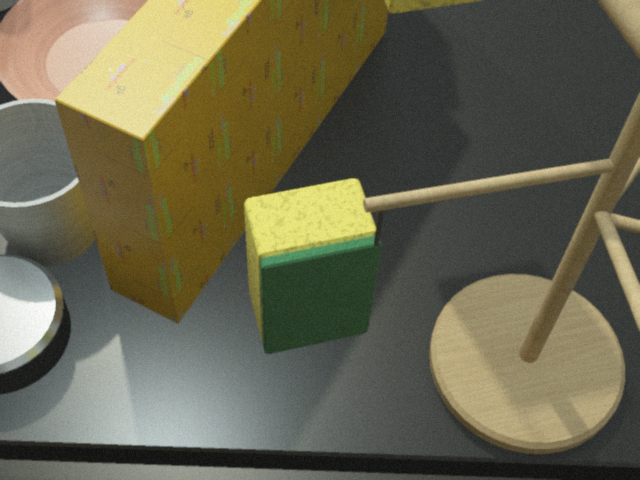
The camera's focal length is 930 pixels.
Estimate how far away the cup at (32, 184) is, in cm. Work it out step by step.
Actual size ≈ 10.9 cm
Opposite edges: (8, 103), (56, 264)
Size in pixels = √((56 - 8)² + (264 - 103)²) = 168 px
Distance from the camera = focal length · actual size / size in pixels = 930 · 10.9 / 168 = 60.3 cm
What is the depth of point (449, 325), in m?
0.598
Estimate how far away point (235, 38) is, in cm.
50.0
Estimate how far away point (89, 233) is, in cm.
62.4
